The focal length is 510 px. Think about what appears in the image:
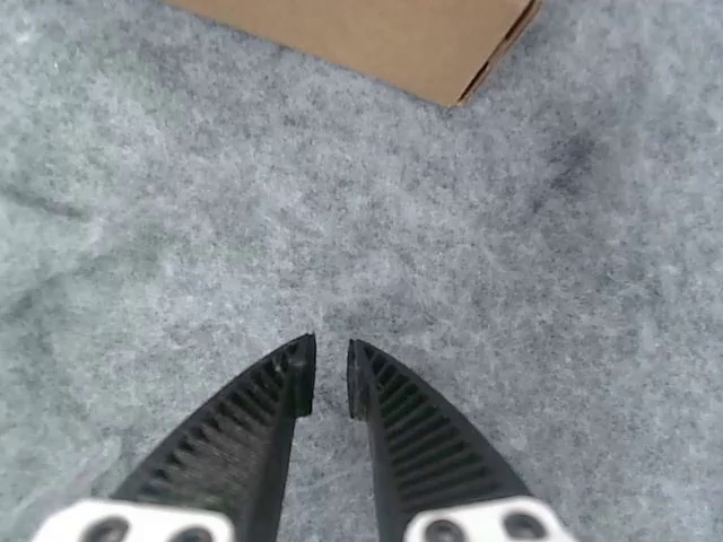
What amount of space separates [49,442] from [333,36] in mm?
128

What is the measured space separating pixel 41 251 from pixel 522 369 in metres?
0.14

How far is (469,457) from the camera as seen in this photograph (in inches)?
3.56

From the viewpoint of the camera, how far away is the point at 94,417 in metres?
0.13

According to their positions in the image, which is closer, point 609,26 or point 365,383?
point 365,383

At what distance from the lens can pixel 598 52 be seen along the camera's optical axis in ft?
0.52

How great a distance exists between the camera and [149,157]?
13.9cm

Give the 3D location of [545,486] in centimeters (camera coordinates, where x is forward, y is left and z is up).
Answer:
(14.6, -4.9, -6.1)

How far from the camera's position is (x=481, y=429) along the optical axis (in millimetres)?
145

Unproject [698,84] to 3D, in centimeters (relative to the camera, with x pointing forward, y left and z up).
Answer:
(16.1, -10.3, 5.9)

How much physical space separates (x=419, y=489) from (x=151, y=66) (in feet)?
0.42

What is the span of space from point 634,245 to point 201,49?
13.9 centimetres

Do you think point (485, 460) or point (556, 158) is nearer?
point (485, 460)

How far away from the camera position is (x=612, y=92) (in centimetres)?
15.8

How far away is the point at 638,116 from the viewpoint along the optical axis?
6.21 inches

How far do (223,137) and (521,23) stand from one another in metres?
0.08

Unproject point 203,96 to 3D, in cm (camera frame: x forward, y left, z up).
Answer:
(14.3, 4.7, 4.9)

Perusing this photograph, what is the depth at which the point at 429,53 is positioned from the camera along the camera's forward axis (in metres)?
0.13

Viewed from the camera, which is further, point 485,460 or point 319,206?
point 319,206

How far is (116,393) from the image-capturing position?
0.13 m

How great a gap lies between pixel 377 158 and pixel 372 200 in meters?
0.01
